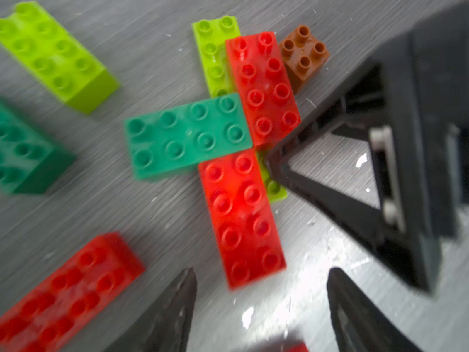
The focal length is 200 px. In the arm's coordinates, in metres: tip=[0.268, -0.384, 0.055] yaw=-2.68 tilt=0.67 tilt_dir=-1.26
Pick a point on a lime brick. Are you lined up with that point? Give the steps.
Lime brick: at (28, 33)
Where the gripper would land if lowered vertically: (257, 279)
Error right in the picture: about -0.136 m
Error up in the picture: about 0.128 m
Picture right, in the arm's axes = (cos(yaw), sin(yaw)) = (cos(-2.68), sin(-2.68)) = (-0.895, -0.445)
Picture up, in the arm's axes = (-sin(yaw), cos(yaw)) = (0.445, -0.895)
Move = error right * picture right + error up * picture up = -0.136 * (-0.895, -0.445) + 0.128 * (0.445, -0.895) = (0.179, -0.054) m
Target = tip + move = (0.268, -0.384) + (0.179, -0.054) = (0.447, -0.438) m
Distance to move = sqrt(0.179^2 + (-0.054)^2) = 0.187 m
Lined up (within 0.02 m)? 0.187 >= 0.02, so no
